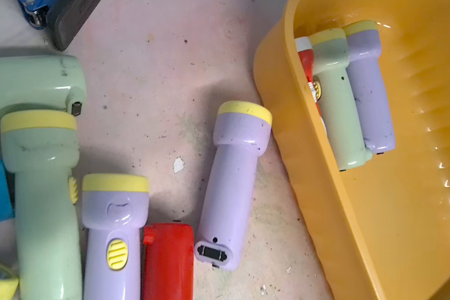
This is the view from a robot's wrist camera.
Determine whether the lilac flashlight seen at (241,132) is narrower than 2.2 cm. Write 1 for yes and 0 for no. 0
